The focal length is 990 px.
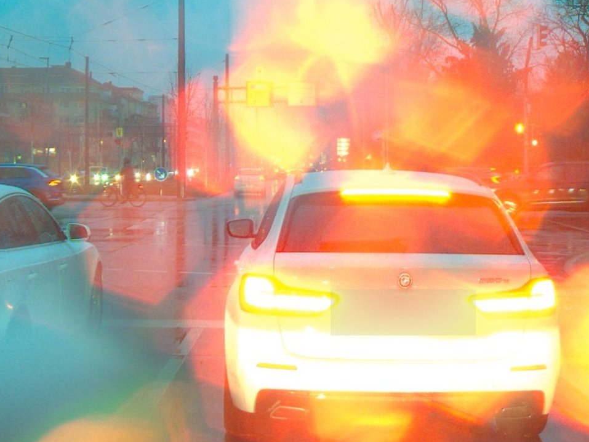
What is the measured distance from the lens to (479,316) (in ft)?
16.0

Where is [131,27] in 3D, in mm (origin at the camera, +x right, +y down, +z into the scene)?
(-7931, -8948, 48142)

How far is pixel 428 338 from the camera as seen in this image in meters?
4.85

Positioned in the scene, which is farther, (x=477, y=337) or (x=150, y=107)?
(x=150, y=107)

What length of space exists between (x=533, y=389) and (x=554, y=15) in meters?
12.6

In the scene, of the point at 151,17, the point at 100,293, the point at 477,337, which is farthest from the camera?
the point at 151,17

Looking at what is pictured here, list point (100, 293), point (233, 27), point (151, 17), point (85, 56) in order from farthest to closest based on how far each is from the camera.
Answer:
point (233, 27) → point (85, 56) → point (151, 17) → point (100, 293)

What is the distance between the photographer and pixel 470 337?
4.86 m

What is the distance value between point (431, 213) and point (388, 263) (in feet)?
1.05

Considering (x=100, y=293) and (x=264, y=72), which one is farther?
(x=264, y=72)

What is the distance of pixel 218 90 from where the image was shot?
226 feet

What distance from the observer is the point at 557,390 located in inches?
190

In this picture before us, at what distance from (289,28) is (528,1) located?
53.0 metres

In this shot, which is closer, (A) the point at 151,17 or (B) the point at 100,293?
(B) the point at 100,293

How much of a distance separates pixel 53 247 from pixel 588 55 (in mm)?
11592

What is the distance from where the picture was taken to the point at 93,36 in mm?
43728

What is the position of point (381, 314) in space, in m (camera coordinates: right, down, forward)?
(0.43, 0.43, 4.87)

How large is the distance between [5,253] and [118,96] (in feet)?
143

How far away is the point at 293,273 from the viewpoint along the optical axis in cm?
490

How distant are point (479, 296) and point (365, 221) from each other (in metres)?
0.66

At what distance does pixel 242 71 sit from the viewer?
2704 inches

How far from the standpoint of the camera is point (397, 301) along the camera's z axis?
16.0ft

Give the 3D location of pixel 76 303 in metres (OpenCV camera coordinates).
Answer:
(-1.60, 0.57, 7.41)
